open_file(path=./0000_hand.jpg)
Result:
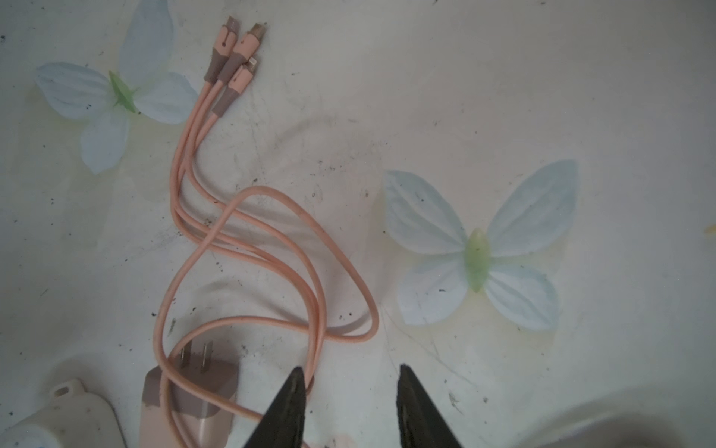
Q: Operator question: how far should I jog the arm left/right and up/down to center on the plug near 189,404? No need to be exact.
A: Left: 8 cm; down: 4 cm.
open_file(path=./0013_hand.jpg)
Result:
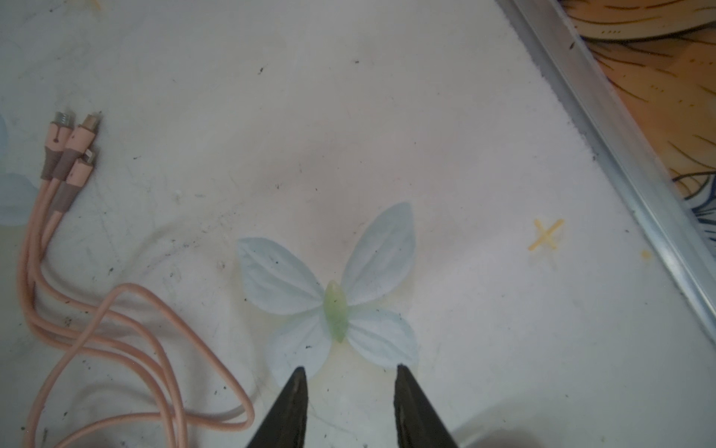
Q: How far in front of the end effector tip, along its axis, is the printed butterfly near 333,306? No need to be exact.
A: 5 cm.
